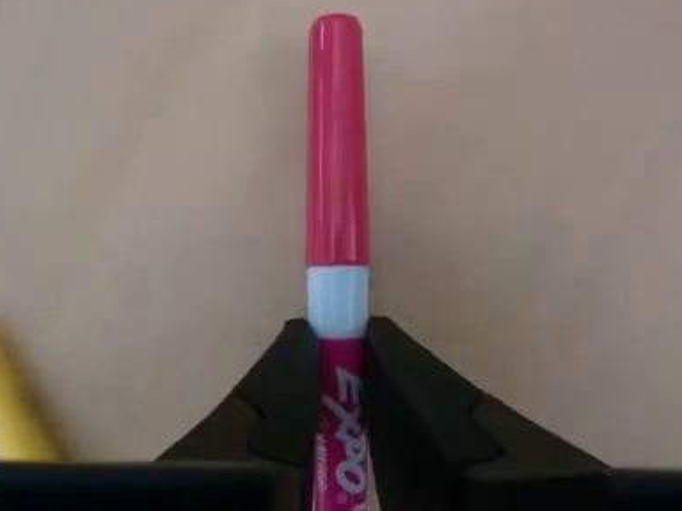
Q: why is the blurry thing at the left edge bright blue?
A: It isn't blue, the blurry thing at the left edge is yellow.
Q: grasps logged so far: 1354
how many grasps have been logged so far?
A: 1354 grasps have been logged so far.
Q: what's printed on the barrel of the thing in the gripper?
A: EXPO in pale lettering
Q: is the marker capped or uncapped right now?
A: The marker has its cap on.
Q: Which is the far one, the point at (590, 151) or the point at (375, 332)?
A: The more distant is the point at (590, 151).
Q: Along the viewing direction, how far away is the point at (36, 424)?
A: Somewhere near 4.5 inches.
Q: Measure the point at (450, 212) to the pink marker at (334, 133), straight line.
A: I'd say 1.2 inches.
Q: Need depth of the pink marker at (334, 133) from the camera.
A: Somewhere near 4.1 inches.
